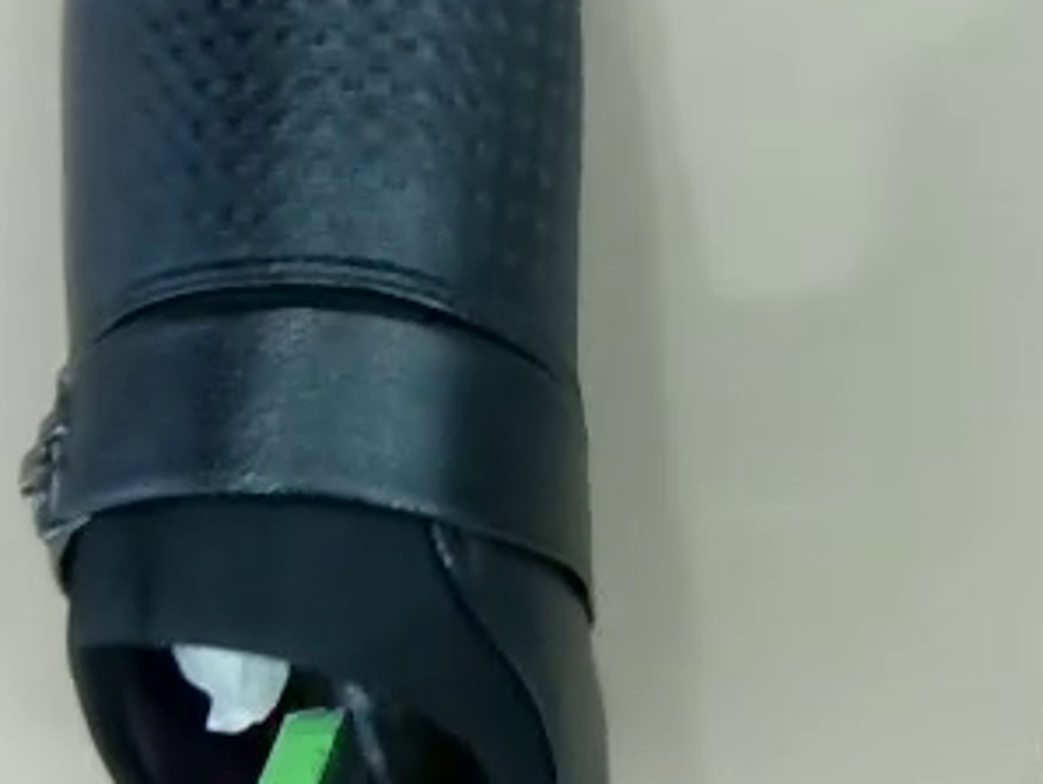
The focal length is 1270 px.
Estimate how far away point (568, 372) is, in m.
0.159
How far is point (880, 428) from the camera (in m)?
0.227
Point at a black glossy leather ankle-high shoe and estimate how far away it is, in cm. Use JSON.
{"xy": [313, 456], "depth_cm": 13.1}
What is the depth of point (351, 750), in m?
0.133
